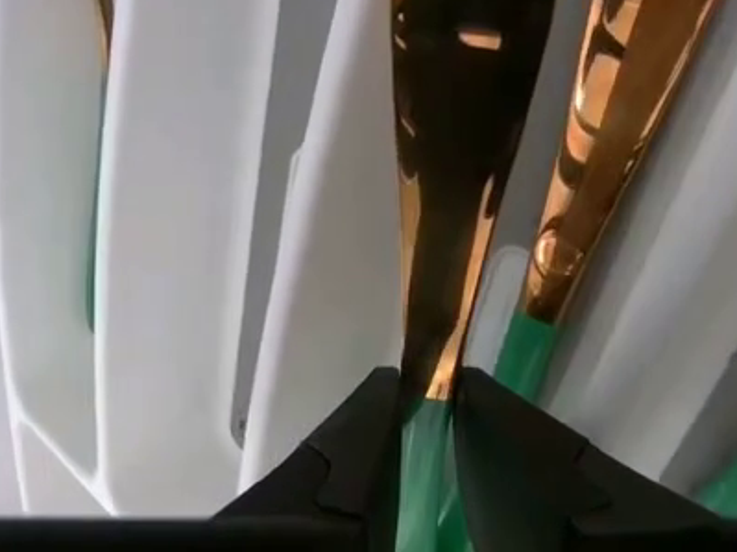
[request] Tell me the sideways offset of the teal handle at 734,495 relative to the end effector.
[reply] right 0.047 meters
